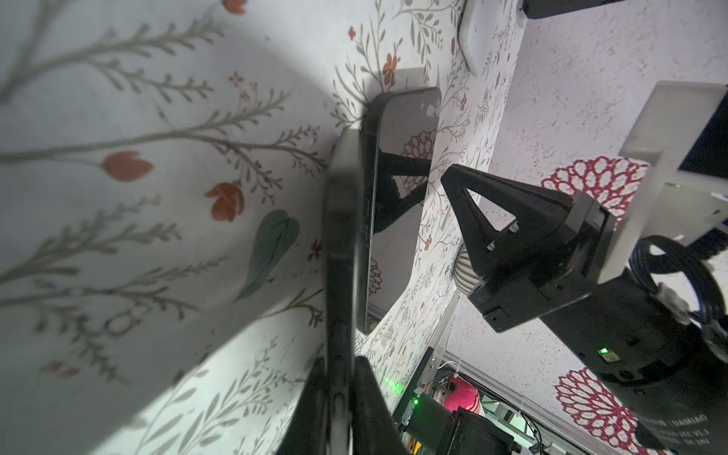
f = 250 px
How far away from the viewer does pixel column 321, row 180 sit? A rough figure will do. about 11 cm
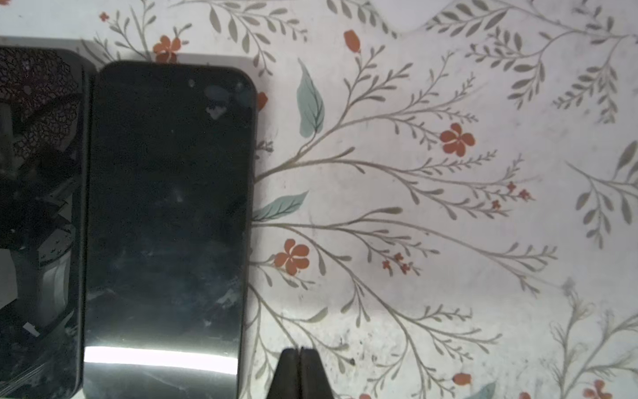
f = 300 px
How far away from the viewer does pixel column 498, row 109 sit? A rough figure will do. about 14 cm
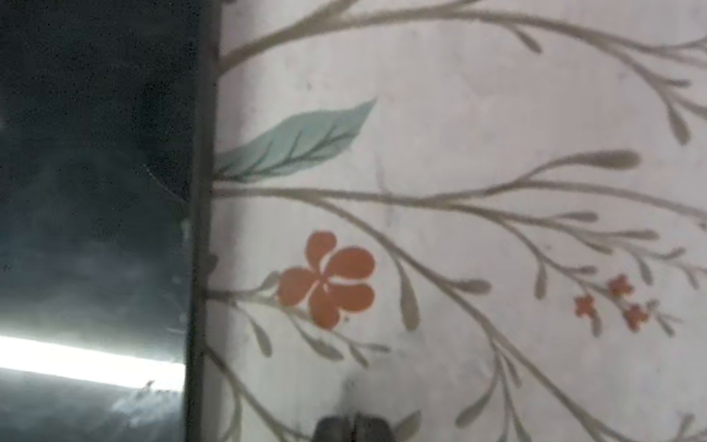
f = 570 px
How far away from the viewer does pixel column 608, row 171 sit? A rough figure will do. about 9 cm
